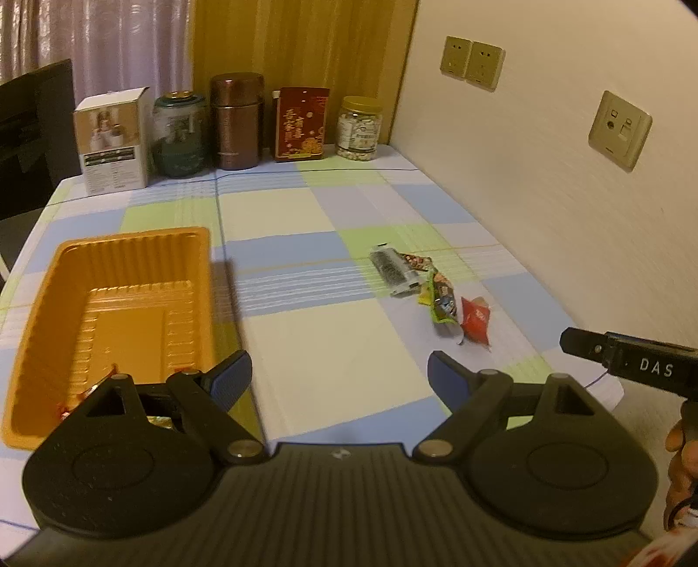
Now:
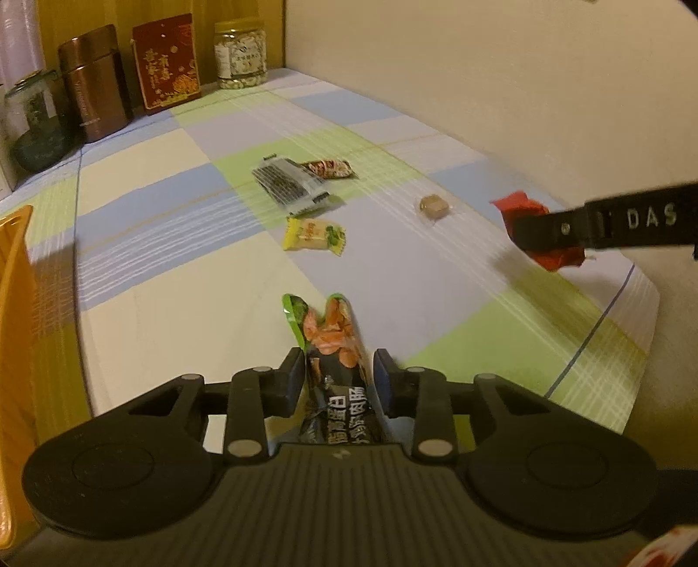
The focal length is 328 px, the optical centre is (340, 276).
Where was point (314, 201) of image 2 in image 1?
[410, 287]
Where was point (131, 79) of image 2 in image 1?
[265, 124]
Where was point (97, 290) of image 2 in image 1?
[255, 305]
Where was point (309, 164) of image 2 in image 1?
[407, 256]
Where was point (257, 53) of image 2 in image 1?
[373, 135]
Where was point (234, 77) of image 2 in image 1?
[350, 149]
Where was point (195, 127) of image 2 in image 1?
[320, 191]
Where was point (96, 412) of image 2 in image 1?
[253, 383]
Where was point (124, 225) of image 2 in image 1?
[271, 262]
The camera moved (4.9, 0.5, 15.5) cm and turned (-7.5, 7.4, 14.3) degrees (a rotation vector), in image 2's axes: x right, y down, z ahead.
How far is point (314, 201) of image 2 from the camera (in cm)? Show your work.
In image 1: (410, 287)
Lens distortion: small
Without the rotation = (410, 287) rotated by (7.5, -7.4, -14.3) degrees = (363, 232)
Parallax in x = 363 - 314 = 49 px
Pixels from centre = 363 - 340 = 23 px
Depth = (focal length × move right - pixels from centre × move ahead) / parallax = (328 × 4.9 - 23 × 15.5) / 49 = (1607.2 - 356.5) / 49 = 1250.7 / 49 = 25.5 cm
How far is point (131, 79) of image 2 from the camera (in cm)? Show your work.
In image 1: (265, 124)
Lens distortion: too large to triangulate
Estimated depth ≈ 42.6 cm
